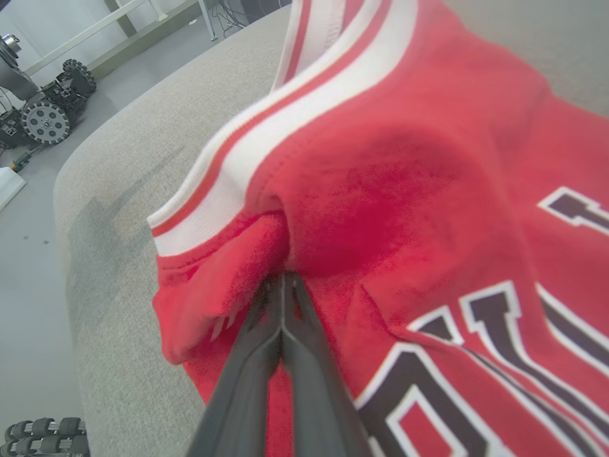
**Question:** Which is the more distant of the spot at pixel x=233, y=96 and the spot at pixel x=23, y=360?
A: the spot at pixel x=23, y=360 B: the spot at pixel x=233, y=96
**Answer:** A

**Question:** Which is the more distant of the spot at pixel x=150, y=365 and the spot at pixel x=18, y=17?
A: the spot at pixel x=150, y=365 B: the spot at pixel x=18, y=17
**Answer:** B

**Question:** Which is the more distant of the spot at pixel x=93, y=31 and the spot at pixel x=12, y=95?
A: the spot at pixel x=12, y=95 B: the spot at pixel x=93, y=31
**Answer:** B

